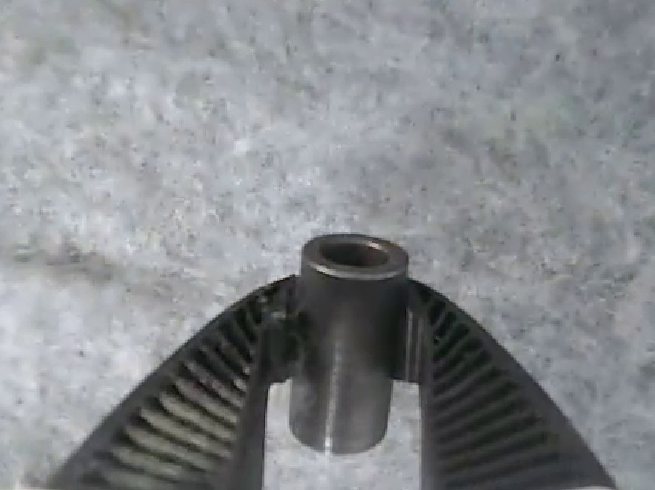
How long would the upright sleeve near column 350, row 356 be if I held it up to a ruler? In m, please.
0.038m.
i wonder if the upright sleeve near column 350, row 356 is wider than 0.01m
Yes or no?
Yes.
